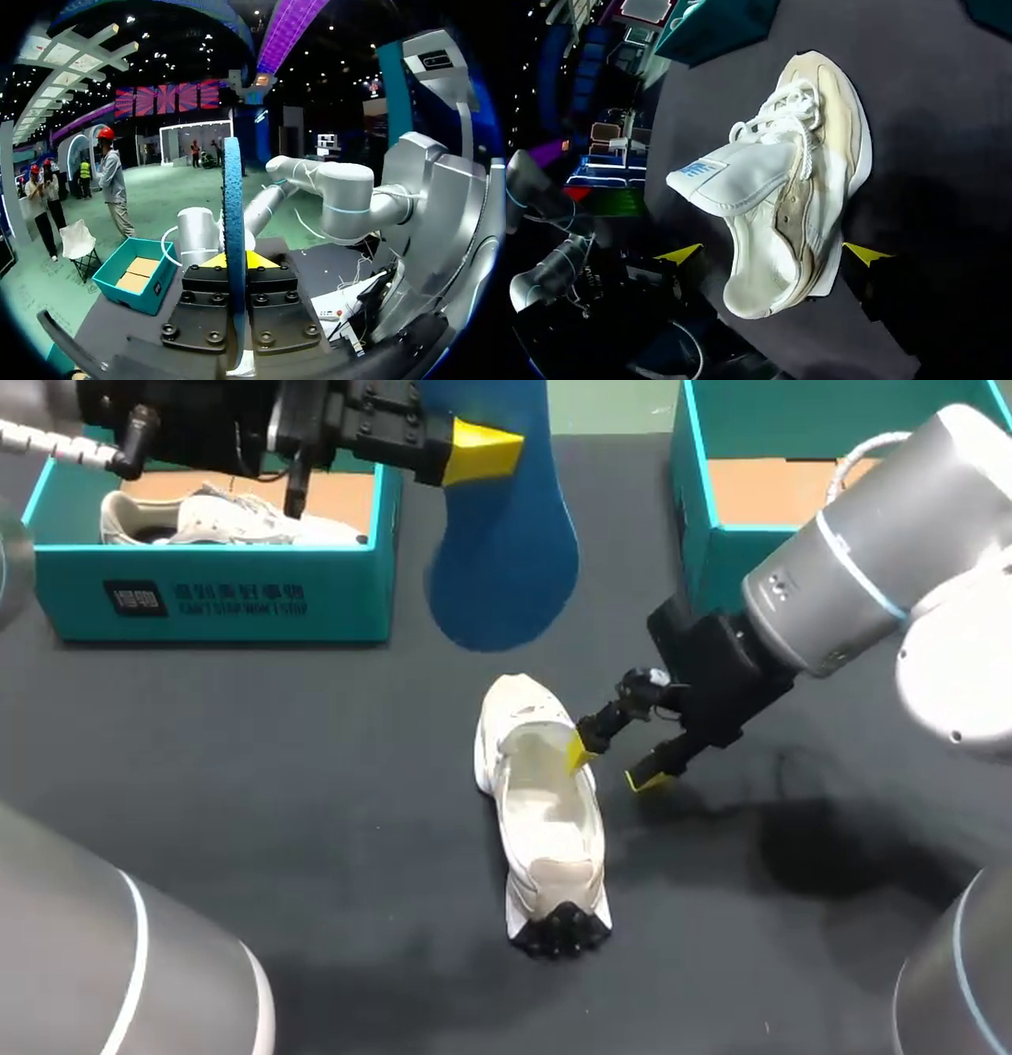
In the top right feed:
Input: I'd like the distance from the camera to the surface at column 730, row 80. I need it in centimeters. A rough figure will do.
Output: 35
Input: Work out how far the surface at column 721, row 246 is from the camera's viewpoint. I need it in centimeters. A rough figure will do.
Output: 37
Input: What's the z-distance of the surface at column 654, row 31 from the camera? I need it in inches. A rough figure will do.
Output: 178
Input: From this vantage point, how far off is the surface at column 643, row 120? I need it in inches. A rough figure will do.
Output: 170
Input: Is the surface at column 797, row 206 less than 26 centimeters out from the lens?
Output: Yes.
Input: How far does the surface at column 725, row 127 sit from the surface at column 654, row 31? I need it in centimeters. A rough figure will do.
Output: 786
